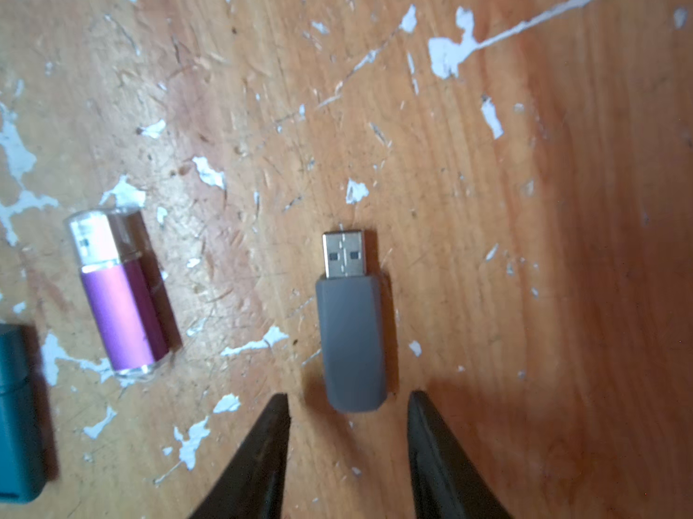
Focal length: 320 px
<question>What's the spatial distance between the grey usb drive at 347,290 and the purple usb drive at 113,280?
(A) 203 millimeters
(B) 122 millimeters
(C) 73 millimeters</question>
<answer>(C) 73 millimeters</answer>
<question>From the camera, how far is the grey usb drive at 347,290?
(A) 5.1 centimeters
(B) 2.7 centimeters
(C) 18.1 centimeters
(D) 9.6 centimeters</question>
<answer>(D) 9.6 centimeters</answer>
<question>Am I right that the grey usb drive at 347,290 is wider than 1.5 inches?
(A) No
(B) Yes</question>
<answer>(A) No</answer>
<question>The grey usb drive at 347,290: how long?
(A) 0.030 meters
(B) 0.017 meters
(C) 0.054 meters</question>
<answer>(C) 0.054 meters</answer>
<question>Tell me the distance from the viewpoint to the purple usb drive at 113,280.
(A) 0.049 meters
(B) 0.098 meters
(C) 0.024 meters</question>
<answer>(B) 0.098 meters</answer>
